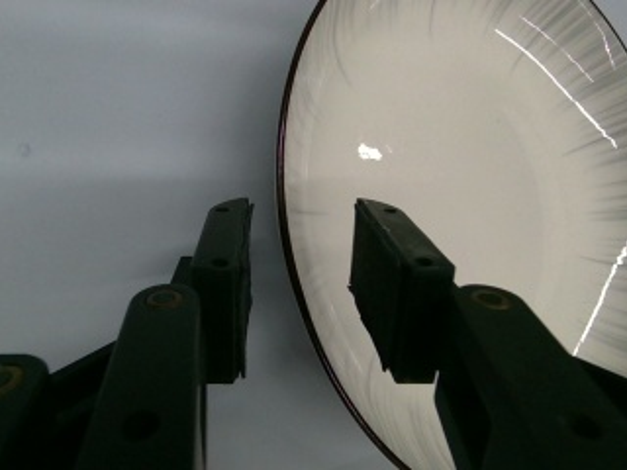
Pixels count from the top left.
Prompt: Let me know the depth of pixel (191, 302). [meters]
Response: 0.069 meters.

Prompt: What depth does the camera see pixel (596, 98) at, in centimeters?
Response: 18.4 centimeters.

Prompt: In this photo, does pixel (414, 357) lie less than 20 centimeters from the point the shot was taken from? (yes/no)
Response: Yes.

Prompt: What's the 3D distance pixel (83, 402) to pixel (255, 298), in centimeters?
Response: 6.4 centimeters.

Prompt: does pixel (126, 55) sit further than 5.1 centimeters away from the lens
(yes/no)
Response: Yes.

